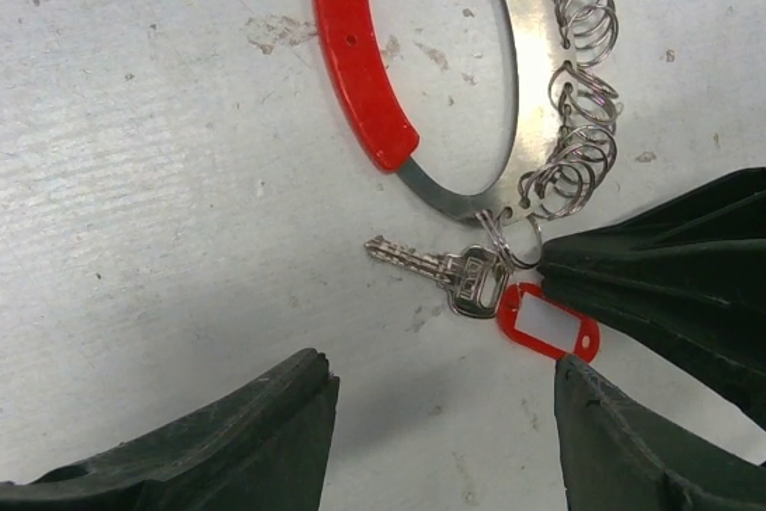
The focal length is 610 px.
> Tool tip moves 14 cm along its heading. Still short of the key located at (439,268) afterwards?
No.
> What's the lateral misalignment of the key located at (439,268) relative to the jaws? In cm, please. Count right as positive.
-0.3
